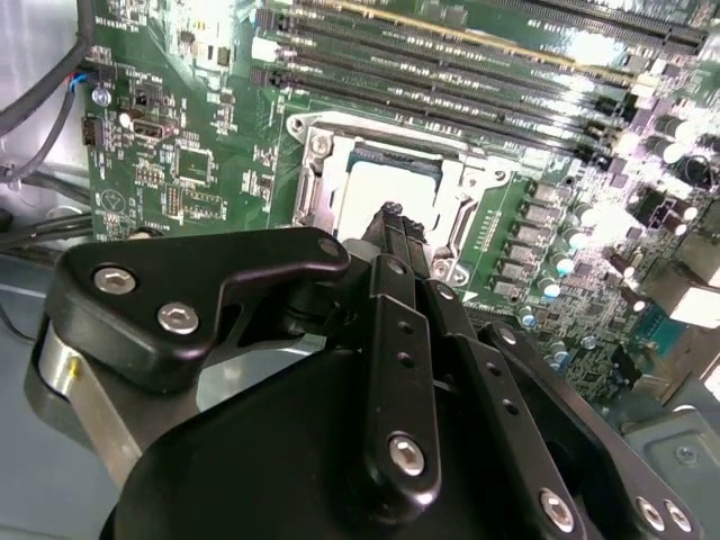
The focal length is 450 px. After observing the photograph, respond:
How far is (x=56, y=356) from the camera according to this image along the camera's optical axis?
73mm

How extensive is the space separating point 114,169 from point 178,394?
180 mm

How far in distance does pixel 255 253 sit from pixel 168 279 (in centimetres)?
2.2

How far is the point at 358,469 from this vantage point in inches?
2.38

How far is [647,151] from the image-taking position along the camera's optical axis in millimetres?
194

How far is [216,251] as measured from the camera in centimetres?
9.0

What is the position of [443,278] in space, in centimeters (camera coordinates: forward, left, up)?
(22.7, -4.3, -0.5)

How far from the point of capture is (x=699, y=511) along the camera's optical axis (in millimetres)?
174

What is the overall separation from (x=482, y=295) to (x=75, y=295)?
199 mm

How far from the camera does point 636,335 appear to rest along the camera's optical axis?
24.0 cm

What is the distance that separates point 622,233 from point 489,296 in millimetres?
69

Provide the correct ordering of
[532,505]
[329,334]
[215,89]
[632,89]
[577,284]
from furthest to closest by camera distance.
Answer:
[577,284], [215,89], [632,89], [329,334], [532,505]

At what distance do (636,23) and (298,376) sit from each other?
0.582 ft

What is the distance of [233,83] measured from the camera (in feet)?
0.627

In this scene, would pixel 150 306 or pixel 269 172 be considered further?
pixel 269 172

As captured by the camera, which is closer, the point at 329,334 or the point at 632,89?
the point at 329,334

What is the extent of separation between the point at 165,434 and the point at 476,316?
0.201m

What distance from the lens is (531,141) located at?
0.193 metres

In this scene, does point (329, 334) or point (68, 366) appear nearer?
point (68, 366)

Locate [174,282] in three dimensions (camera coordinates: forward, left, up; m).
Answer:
(0.078, 0.032, -0.003)

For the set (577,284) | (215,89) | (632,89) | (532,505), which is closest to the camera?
(532,505)

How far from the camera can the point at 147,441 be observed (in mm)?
63

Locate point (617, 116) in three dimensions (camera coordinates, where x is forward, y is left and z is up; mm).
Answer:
(176, -103, 60)
